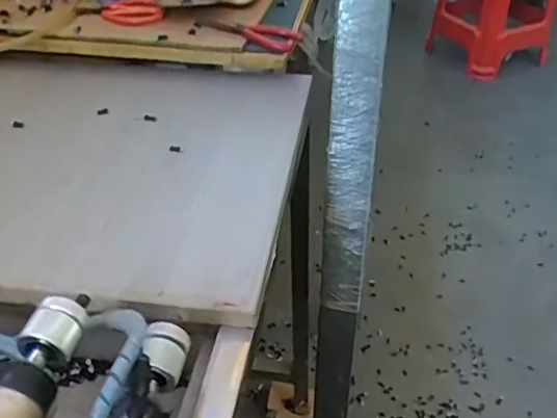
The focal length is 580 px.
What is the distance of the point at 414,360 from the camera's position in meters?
1.234

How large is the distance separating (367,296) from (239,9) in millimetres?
820

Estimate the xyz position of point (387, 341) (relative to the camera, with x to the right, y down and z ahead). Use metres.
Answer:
(0.236, 0.288, 1.269)

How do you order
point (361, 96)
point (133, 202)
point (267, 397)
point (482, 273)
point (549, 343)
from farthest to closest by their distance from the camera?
point (482, 273), point (549, 343), point (267, 397), point (361, 96), point (133, 202)

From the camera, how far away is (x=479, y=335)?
1.267 meters

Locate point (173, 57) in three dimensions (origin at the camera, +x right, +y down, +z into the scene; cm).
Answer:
(-12.0, -17.2, 66.4)

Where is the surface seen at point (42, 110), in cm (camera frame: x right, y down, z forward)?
(-25.1, -10.4, 61.9)

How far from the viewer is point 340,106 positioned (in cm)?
60.0

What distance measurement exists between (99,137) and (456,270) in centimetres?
108.4

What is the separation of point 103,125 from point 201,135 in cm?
11.6

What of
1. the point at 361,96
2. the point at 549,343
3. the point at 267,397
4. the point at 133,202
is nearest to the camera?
the point at 133,202

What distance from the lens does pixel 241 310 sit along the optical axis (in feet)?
1.325

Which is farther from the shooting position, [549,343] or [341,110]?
[549,343]

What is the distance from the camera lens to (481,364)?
3.977 feet

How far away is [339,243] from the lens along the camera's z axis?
68.2cm

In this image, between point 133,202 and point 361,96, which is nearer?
point 133,202

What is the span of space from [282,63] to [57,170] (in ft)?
0.862

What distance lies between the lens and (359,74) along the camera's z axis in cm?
58.1

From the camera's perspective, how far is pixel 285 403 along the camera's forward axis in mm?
1117

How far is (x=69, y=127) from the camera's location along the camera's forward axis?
607 mm

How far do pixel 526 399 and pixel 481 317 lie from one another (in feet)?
0.670

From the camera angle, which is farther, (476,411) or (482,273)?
(482,273)

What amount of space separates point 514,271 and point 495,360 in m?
0.292
